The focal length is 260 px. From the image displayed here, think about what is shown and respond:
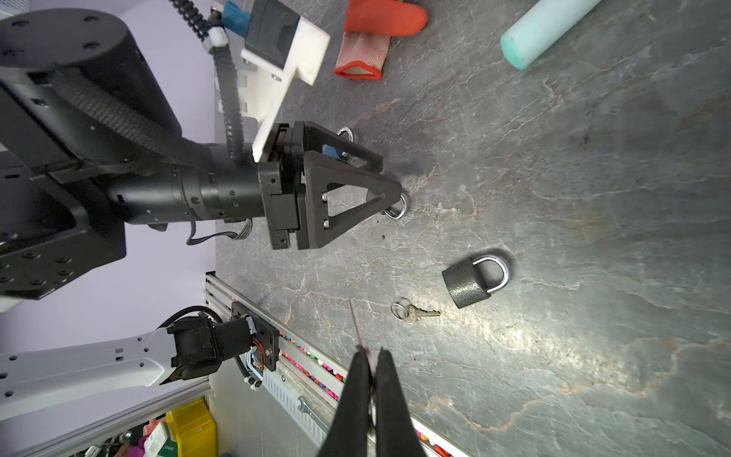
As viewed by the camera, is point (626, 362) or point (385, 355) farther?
point (626, 362)

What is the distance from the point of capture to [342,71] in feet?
0.967

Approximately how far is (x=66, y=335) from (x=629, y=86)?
38.01 inches

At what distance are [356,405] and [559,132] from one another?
197 mm

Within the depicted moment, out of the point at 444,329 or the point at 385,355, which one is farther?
the point at 444,329

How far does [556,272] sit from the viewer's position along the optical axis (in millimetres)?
176

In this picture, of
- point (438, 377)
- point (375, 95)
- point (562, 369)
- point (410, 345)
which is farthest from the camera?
point (375, 95)

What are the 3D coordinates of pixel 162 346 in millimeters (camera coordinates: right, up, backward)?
(-307, -175, -378)

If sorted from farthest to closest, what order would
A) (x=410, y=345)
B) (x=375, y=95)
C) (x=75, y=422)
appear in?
(x=75, y=422)
(x=375, y=95)
(x=410, y=345)

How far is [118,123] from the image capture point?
5.04 inches

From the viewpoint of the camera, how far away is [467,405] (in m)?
0.221

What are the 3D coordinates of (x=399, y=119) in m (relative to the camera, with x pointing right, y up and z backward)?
(0.031, 0.096, -0.262)

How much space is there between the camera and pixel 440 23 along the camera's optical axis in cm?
23.0

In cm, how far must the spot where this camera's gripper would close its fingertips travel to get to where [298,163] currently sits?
14.1

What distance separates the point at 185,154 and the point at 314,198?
0.083 m

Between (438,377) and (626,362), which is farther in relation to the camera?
(438,377)

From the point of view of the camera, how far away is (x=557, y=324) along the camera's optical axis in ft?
0.578

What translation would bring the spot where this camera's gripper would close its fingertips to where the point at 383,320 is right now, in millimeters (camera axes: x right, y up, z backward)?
(17, -54, -188)

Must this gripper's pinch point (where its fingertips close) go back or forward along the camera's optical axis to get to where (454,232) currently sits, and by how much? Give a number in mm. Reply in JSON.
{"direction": "forward", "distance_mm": 131}

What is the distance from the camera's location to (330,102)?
33.9 centimetres

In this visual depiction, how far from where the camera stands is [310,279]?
377 mm

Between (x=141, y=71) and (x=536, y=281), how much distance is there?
0.273m

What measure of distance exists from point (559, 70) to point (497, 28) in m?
0.059

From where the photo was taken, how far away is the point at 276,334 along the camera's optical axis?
1.477 feet

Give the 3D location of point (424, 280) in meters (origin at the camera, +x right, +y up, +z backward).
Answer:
(0.053, -0.054, -0.247)

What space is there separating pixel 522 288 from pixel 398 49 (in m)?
0.237

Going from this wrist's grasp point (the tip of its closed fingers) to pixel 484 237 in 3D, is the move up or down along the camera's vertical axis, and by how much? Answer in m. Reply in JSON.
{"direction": "up", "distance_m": 0.037}
